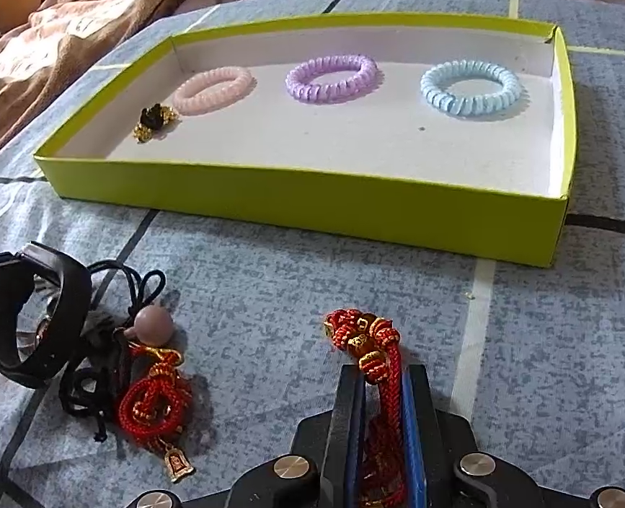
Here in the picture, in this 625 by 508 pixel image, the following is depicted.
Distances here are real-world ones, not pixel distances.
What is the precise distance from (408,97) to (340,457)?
0.625ft

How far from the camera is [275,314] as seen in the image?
0.152 m

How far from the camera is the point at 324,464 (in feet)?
0.250

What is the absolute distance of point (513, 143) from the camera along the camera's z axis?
17.9cm

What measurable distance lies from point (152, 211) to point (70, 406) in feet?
0.336

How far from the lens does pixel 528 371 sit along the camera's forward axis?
117 mm

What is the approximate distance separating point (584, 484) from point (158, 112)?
276 mm

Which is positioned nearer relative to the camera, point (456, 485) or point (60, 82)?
point (456, 485)

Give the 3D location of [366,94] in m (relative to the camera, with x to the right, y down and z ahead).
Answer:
(0.027, -0.087, 0.228)

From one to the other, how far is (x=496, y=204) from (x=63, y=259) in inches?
5.96

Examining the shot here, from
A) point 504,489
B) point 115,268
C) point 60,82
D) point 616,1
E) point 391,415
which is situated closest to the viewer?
point 504,489

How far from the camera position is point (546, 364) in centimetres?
11.6

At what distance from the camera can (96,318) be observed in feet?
0.545

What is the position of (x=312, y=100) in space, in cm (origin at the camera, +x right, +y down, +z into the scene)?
(-0.2, -8.3, 23.3)

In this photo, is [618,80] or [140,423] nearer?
[140,423]

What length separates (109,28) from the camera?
74.4 cm

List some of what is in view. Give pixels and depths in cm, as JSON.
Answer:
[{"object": "red tassel", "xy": [388, 397], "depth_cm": 10.9}, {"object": "green tray", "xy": [309, 195], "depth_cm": 15.4}, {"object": "small black-and-gold charm", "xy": [153, 121], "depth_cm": 25.3}]

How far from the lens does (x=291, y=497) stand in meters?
0.069
